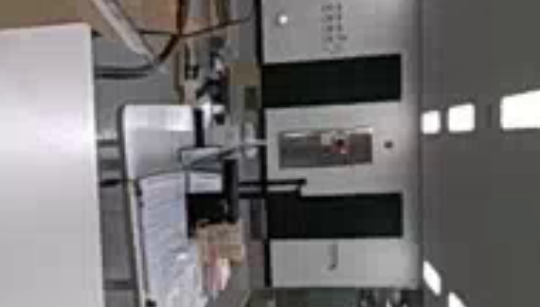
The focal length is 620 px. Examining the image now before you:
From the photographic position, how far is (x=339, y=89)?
10.03 m

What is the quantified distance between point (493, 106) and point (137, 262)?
5882mm

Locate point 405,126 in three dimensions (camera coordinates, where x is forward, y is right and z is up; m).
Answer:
(10.030, 2.044, 0.389)

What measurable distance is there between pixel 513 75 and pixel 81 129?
5730 millimetres

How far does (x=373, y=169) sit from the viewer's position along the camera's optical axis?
10.09m

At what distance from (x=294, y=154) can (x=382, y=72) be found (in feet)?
6.03

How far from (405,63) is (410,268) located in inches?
127.13

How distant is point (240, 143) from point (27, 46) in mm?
1114

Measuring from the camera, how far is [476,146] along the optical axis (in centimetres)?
715.6

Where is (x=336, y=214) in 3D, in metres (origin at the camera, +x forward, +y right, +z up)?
(10.172, 1.043, -1.012)

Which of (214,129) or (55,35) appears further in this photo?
(214,129)

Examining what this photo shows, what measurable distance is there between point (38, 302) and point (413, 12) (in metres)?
9.93

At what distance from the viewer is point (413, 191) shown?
10093 millimetres

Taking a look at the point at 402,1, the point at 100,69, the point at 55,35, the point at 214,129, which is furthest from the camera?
the point at 402,1

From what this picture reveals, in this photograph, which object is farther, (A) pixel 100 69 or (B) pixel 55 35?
(A) pixel 100 69

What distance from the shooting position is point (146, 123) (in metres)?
1.30

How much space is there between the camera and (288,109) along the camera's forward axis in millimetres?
10088

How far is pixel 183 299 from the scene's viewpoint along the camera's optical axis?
150.2 cm

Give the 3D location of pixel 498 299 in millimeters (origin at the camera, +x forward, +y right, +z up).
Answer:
(6214, 2202, -1445)

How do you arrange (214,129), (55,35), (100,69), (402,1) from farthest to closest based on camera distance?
(402,1)
(214,129)
(100,69)
(55,35)

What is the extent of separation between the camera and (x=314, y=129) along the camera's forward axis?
10089 mm

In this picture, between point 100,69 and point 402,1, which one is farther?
point 402,1

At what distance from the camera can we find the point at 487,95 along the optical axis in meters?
6.67
